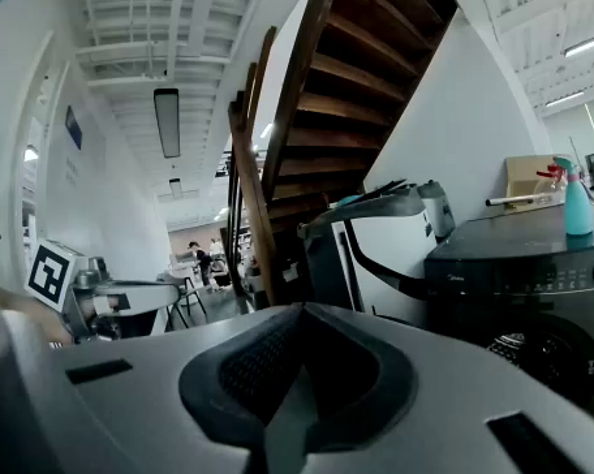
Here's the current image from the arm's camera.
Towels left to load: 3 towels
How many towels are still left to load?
3 towels
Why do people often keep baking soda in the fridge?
It helps absorb unpleasant smells from food.
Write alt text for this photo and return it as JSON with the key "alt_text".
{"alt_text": "Wide-angle view past a robot gripper into a white-walled room with wooden stairs, a dark front-loading machine and spray bottles."}
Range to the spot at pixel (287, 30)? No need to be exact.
Estimated at 90 centimeters.
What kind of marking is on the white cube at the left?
It has a black and white square marker pattern, like a coded tag.
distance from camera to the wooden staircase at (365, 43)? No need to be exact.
89 centimeters from the camera.
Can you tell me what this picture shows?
It shows a bright indoor space seen past a gripper, with brown wooden stairs overhead, a dark Midea machine with bottles on top at the right, and people in the background.
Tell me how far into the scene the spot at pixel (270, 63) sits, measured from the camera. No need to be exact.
113 centimeters, roughly.
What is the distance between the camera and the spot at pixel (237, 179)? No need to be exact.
Looks like 209 centimeters.
